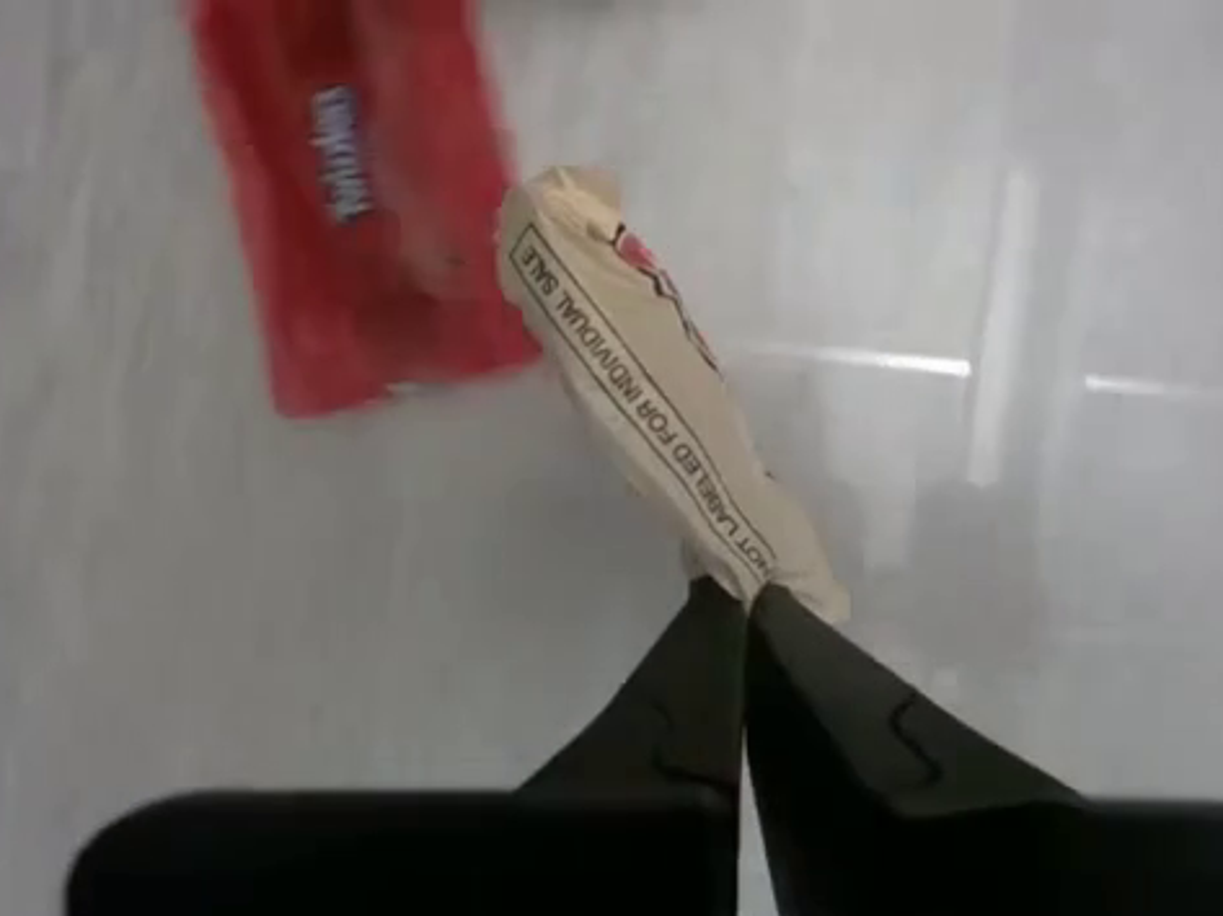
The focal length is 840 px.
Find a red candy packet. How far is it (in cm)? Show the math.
Position in the image: (342, 78)
Opposite edges: (238, 211), (500, 151)
Span in the image = √((500 - 238)² + (211 - 151)²) = 269 px
True span ≈ 5.3 cm
Distance = focal length × true span / span in the image = 840 × 5.3 / 269 = 16.6 cm
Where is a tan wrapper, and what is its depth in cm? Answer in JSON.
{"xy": [590, 288], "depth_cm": 10.2}
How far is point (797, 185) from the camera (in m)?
0.155
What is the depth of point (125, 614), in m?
0.169
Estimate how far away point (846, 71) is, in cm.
15.4
